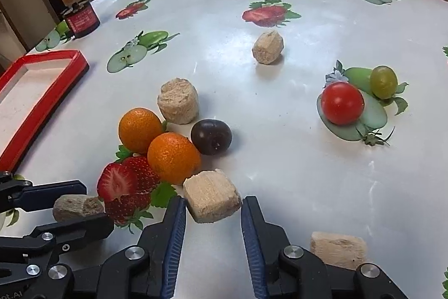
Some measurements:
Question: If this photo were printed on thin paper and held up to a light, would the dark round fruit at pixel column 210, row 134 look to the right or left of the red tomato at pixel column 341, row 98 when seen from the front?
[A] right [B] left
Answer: B

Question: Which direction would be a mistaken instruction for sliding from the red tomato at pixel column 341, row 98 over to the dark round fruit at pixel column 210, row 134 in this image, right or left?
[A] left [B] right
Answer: B

